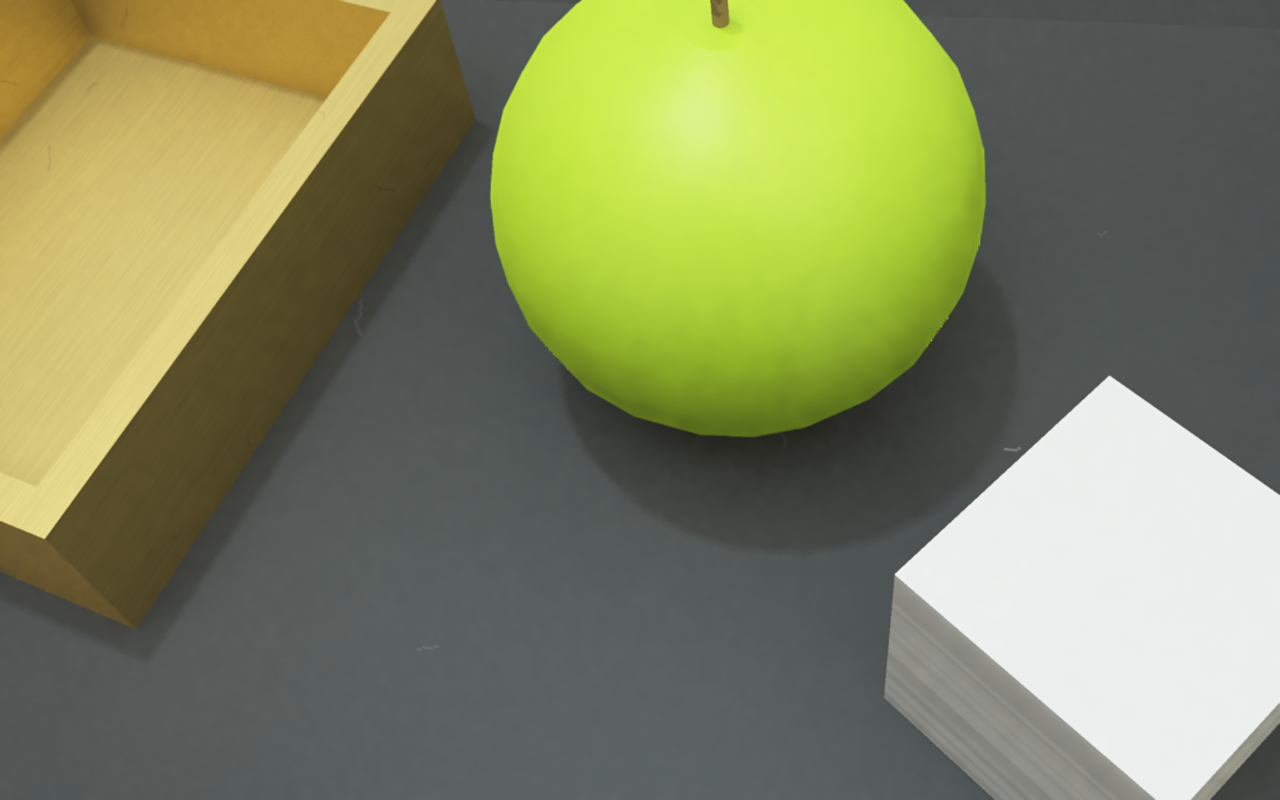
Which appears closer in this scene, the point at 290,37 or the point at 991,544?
the point at 991,544

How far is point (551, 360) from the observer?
25.9 cm

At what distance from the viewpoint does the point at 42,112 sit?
30.8 centimetres

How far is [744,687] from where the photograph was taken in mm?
220

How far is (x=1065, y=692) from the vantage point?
0.556ft

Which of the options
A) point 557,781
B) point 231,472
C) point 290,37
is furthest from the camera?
point 290,37

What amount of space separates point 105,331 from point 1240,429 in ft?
0.688

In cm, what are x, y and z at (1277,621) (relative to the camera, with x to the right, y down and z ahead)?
(7.9, 2.7, 17.1)

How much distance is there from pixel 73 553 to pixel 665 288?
0.103m

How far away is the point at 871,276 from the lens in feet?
0.642

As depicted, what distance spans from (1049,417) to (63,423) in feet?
0.589

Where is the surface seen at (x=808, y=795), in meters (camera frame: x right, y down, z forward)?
(0.025, 0.060, 0.210)

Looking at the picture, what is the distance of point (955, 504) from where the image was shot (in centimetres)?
23.4

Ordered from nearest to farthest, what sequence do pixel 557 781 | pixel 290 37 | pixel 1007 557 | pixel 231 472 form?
1. pixel 1007 557
2. pixel 557 781
3. pixel 231 472
4. pixel 290 37

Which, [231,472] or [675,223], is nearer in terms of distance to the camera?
[675,223]

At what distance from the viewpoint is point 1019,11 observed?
0.297 metres

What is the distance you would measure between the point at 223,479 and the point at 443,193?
7.5 centimetres

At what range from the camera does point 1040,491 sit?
0.606 ft

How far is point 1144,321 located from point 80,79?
0.233 metres

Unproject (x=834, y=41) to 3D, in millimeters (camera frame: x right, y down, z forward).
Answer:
(27, -50, 196)

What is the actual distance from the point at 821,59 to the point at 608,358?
5.3 centimetres

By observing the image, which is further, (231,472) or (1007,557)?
(231,472)

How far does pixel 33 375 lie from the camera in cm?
26.7
